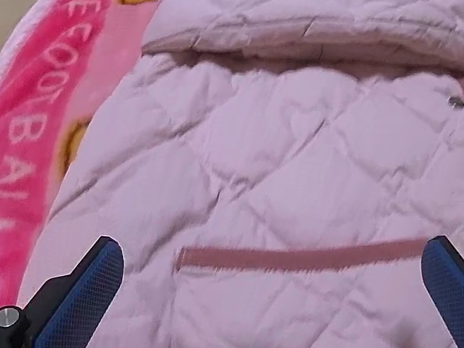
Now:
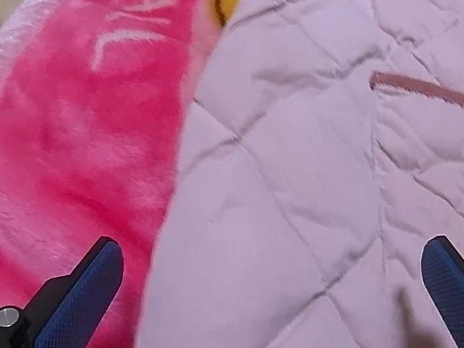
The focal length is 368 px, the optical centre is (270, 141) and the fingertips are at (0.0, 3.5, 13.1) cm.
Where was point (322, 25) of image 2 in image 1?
[127, 201]
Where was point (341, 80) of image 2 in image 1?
[137, 273]
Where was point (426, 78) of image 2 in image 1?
[245, 241]
